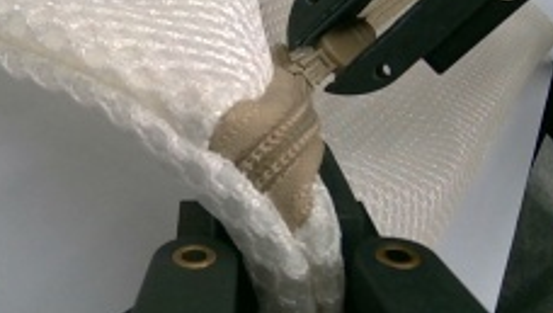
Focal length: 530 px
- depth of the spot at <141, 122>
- 7.3 centimeters
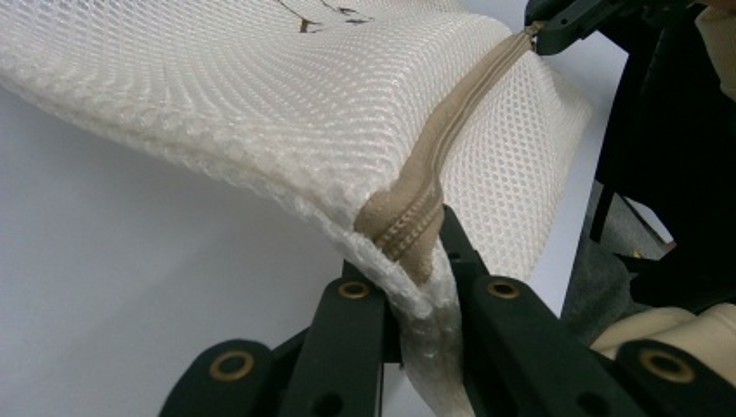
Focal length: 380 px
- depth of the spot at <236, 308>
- 11.0 centimeters
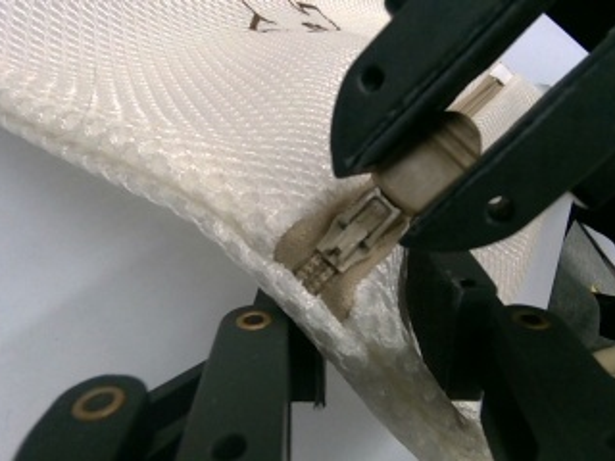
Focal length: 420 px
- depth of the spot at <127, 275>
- 10.5 centimeters
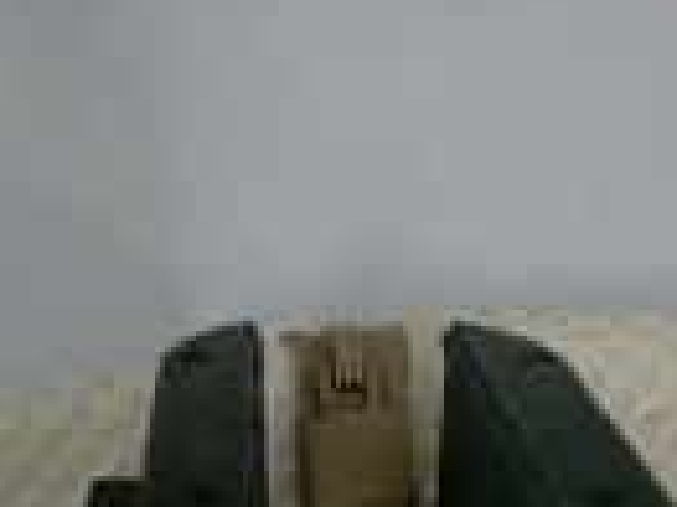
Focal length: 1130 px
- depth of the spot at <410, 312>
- 13.1 centimeters
